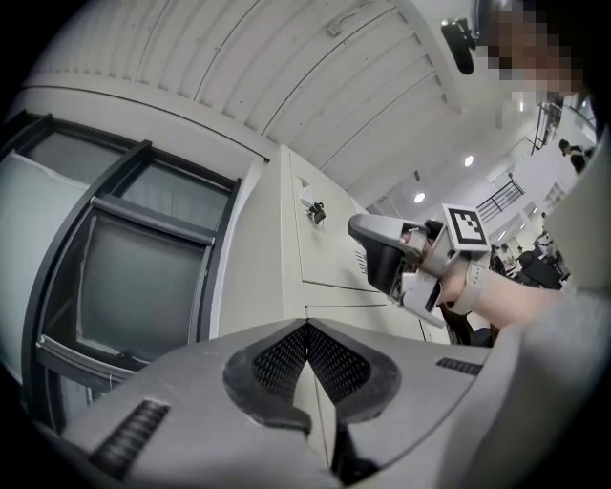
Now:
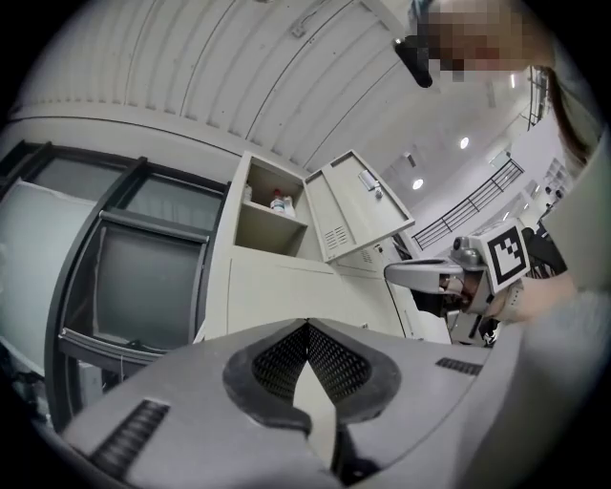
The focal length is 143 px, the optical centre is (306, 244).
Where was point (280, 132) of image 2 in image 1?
[298, 132]
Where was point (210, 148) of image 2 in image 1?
[223, 139]
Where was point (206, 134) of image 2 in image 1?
[220, 123]
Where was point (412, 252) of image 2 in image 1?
hidden
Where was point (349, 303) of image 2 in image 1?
[400, 335]
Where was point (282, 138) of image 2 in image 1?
[300, 139]
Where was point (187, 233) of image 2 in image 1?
[189, 232]
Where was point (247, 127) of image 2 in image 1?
[265, 122]
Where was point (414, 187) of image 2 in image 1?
[416, 200]
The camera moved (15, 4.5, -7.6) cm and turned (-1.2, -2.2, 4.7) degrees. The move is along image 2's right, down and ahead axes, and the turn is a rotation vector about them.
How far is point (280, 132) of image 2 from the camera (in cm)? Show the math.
In image 1: (298, 132)
Lens distortion: too large to triangulate
Depth ≈ 124.7 cm
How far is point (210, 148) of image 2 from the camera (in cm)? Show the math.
In image 1: (223, 139)
Lens distortion: too large to triangulate
Depth ≈ 101.5 cm
